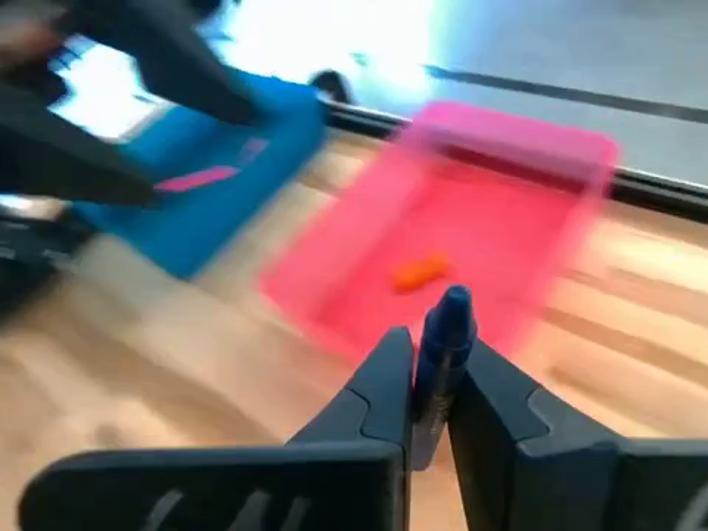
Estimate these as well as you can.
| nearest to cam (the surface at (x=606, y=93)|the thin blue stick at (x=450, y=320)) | the thin blue stick at (x=450, y=320) |
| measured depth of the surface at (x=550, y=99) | 195.3 centimeters |
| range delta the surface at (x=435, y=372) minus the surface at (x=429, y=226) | -37.8 centimeters |
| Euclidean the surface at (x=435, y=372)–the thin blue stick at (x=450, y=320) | 1.0 centimeters |
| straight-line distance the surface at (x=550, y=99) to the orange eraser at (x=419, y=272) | 186.0 centimeters |
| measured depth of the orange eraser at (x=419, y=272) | 41.5 centimeters |
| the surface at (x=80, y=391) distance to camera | 44.7 centimeters |
